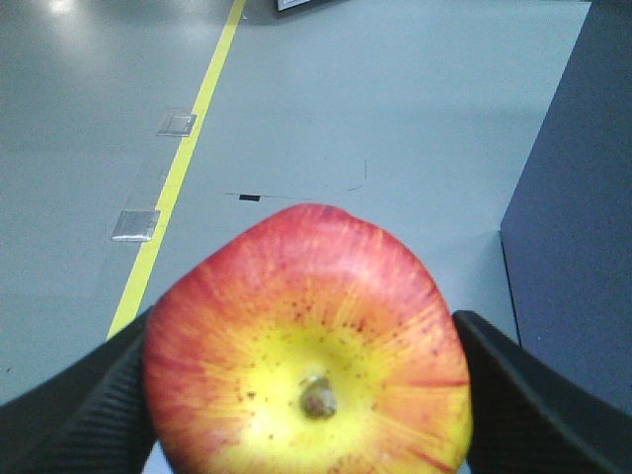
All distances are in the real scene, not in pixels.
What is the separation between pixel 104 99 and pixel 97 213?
0.575 meters

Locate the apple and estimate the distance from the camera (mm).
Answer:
[308, 346], 101 mm

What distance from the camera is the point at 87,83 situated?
1900mm

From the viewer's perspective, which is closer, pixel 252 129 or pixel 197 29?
pixel 252 129

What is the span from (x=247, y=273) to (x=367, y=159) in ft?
4.876

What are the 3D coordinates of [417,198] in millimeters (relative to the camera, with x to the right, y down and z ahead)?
(305, -68, 1447)

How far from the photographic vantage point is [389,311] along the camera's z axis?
102 mm

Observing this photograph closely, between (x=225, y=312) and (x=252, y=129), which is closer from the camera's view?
(x=225, y=312)

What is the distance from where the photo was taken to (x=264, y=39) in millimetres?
2023

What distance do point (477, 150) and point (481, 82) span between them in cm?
36.1

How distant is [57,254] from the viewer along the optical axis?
139.0cm

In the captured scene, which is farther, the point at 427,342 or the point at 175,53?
the point at 175,53

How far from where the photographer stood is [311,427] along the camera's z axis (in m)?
0.097

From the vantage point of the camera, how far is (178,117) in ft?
5.717

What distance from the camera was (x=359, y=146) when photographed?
1.600 m

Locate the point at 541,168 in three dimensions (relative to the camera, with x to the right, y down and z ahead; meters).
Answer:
(0.492, -0.116, 1.061)

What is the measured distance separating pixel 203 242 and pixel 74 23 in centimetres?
145.5

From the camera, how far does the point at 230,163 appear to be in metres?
1.585
